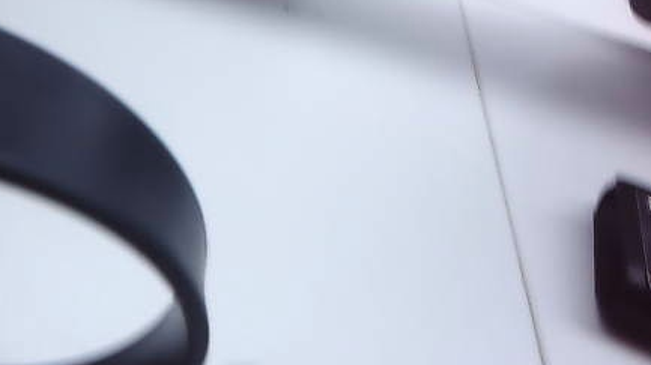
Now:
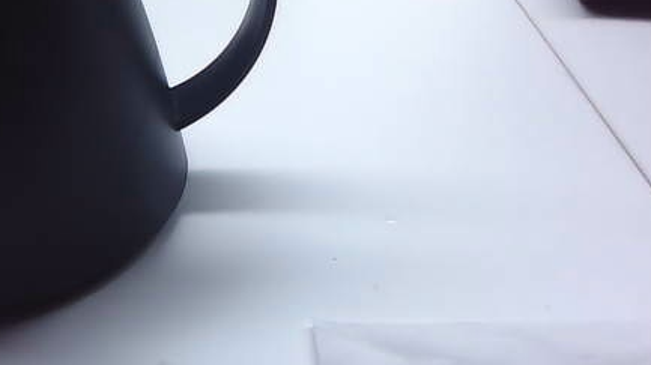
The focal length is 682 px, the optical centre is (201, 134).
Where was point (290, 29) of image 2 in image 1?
[233, 220]
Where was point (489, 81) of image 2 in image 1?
out of view
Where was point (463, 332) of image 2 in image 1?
out of view
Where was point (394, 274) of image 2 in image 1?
out of view
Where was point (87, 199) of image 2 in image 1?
out of view
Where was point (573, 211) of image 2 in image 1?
out of view
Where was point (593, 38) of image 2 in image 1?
out of view
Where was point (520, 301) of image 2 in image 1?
out of view
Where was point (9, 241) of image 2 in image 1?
out of view
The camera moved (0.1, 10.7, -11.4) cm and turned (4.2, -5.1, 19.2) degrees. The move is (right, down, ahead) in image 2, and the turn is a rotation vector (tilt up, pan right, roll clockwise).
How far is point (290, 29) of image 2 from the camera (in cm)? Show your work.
In image 1: (233, 220)
Lens distortion: small
Corrected for the turn = (233, 220) rotated by (-4.2, 5.1, -19.2) degrees = (329, 246)
Disparity in y = 246 − 29 = 217 px
Pixels from centre = 246 − 134 = 112 px
Depth = (focal length × move down − pixels from centre × move ahead) / disparity = (682 × 10.7 − 112 × (-11.4)) / 217 = (7297.4 − (-1276.8)) / 217 = 8574.2 / 217 = 39.5 cm
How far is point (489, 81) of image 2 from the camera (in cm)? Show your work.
In image 1: out of view, so can't triangulate
Depth ≈ 34.4 cm
